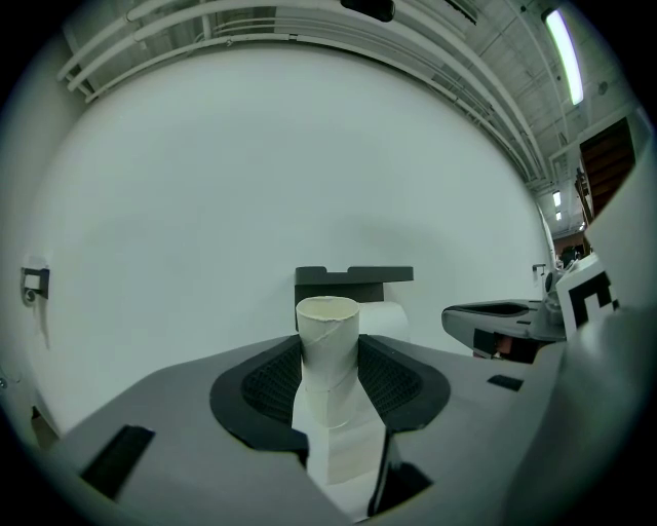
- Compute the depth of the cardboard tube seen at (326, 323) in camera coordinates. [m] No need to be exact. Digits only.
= 0.09
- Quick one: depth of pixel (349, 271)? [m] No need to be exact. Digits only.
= 0.18
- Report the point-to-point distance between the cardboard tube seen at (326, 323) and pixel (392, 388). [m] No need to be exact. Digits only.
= 0.06
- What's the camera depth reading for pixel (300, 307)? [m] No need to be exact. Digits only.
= 0.11
